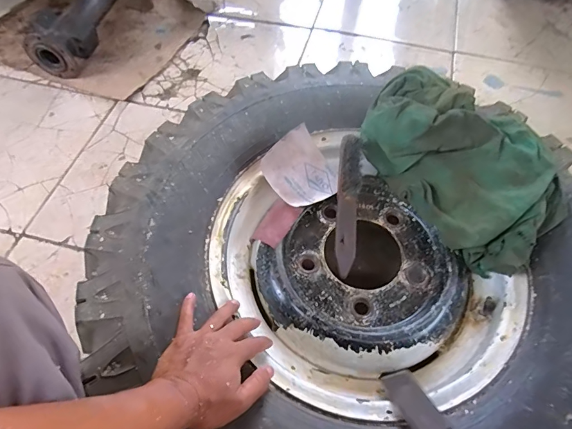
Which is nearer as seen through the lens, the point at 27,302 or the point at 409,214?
the point at 27,302

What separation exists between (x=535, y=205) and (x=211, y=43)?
36.44 inches

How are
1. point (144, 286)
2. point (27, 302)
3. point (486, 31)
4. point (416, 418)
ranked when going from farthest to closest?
point (486, 31)
point (144, 286)
point (416, 418)
point (27, 302)

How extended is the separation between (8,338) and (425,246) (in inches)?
20.16

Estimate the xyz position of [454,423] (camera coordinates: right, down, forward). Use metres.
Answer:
(0.186, 0.231, 0.427)

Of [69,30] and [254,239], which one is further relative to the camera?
[69,30]

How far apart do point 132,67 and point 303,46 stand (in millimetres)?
469

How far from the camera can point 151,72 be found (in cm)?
102.5

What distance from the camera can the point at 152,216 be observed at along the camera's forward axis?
0.537 meters

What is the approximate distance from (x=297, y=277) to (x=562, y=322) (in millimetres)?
337

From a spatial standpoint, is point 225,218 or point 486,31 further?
point 486,31

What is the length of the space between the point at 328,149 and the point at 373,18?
0.961m

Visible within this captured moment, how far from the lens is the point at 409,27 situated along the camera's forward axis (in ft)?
3.844

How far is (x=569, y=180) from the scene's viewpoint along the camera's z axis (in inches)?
23.02

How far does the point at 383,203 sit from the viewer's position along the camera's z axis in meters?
0.623

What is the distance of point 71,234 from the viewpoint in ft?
2.501

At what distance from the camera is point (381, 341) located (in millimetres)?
495

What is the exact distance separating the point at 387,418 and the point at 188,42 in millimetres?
1049

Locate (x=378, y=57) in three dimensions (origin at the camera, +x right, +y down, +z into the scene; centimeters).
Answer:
(26.1, -44.6, 109.9)

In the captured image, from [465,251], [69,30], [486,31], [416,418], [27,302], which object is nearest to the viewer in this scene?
[27,302]

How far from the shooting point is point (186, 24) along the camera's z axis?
1.136 m

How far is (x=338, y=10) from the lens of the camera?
1.387 meters

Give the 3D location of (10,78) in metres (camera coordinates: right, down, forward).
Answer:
(-0.706, -0.350, 0.995)
